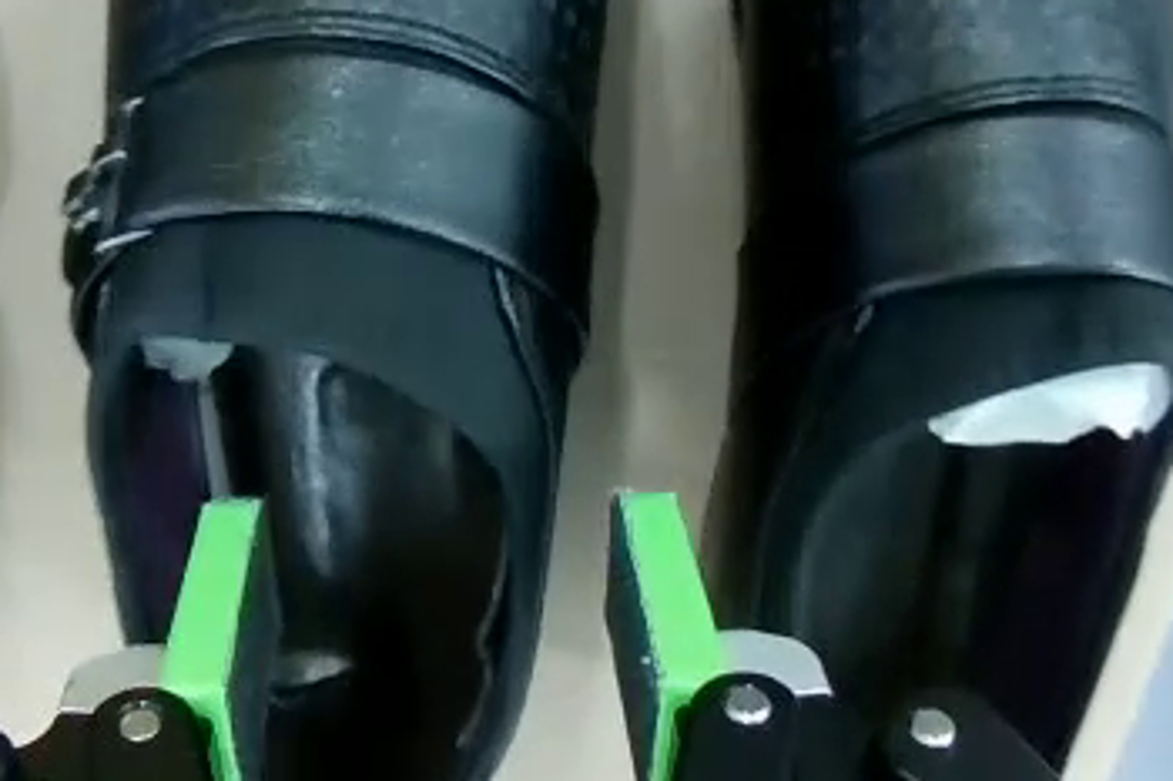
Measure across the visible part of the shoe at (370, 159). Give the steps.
Real size ≈ 6.8 cm
Edge pixels: (102, 141), (593, 174)
Size in the image = √((593 − 102)² + (174 − 141)²) = 492 px
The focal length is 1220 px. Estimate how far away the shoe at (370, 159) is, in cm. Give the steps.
Distance = focal length × real size ÷ size in the image = 1220 × 6.8 ÷ 492 = 16.9 cm
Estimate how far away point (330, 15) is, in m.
0.153
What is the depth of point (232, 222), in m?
0.144
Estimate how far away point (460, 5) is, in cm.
15.5
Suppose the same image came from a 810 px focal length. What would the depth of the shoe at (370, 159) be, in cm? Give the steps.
Distance = focal length × real size ÷ size in the image = 810 × 6.8 ÷ 492 = 11.2 cm
